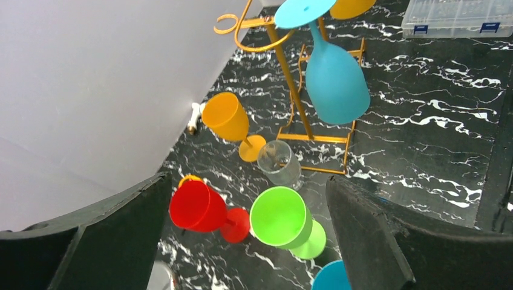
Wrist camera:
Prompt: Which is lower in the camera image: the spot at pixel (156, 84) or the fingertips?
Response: the fingertips

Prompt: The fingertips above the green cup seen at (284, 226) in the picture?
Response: yes

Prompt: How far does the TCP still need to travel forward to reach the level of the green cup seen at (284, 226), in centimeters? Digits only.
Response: 9.2

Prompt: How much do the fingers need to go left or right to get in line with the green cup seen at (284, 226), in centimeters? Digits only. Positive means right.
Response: 5.5

